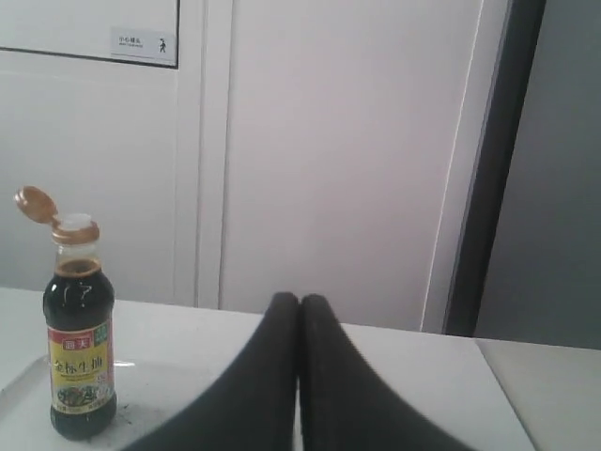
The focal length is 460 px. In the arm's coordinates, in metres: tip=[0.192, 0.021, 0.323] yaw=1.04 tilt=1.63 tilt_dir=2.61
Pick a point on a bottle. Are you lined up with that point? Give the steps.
Bottle: pixel (81, 348)
Where the gripper would land if lowered straight down: below the image
Error right in the image ~ -0.207 m
Error up in the image ~ 0.301 m
Image right, in the arm's axes = (cos(yaw), sin(yaw)) = (cos(1.04), sin(1.04)) = (0.506, 0.862)
Image up, in the arm's axes = (-sin(yaw), cos(yaw)) = (-0.862, 0.506)
Move = error right * image right + error up * image up = -0.207 * (0.506, 0.862) + 0.301 * (-0.862, 0.506) = (-0.364, -0.026) m
Goal = tip + move = (0.192, 0.021) + (-0.364, -0.026) = (-0.172, -0.005) m
Length of the move = sqrt((-0.364)**2 + (-0.026)**2) = 0.365 m
Lined up (within 0.02 m)? 0.365 >= 0.02, so no
